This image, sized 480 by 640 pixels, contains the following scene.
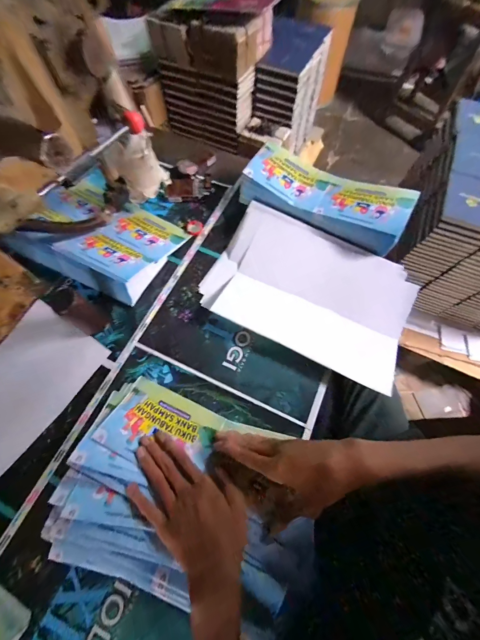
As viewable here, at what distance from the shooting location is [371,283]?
0.47m

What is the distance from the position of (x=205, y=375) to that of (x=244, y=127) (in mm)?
1378

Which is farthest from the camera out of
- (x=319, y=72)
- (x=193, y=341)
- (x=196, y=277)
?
(x=319, y=72)

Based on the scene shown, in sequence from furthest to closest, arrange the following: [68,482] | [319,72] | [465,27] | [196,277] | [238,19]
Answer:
[465,27], [319,72], [238,19], [196,277], [68,482]

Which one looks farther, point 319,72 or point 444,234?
point 319,72

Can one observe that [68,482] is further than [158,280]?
No

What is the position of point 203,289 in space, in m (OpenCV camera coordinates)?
(-0.068, -0.056, 0.486)

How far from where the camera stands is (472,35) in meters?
1.59

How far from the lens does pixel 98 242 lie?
18.66 inches

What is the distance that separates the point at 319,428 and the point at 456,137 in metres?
1.25

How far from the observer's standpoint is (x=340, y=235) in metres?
0.50

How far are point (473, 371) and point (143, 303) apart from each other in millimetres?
1318

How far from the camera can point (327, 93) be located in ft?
6.66

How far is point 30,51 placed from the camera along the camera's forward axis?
0.873ft

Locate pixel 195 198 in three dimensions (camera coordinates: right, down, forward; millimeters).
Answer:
(-95, -261, 562)

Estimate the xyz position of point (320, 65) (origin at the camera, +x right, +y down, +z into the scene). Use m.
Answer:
(0.402, -1.275, 1.318)

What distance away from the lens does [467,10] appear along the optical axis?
61.83 inches

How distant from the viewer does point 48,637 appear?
31.0 cm

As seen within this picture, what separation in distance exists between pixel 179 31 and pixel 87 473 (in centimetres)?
162.7

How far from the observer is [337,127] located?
2.08m

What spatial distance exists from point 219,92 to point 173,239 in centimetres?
114.2

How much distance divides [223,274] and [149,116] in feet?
4.37

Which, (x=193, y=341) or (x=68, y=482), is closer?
(x=68, y=482)
